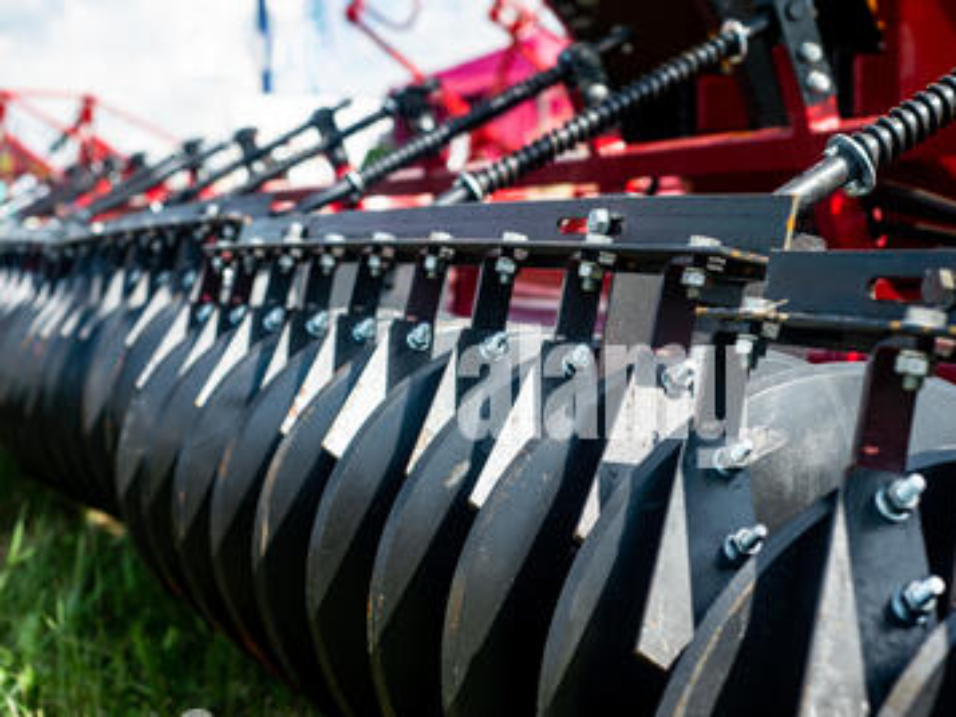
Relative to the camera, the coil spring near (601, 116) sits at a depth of 203cm.
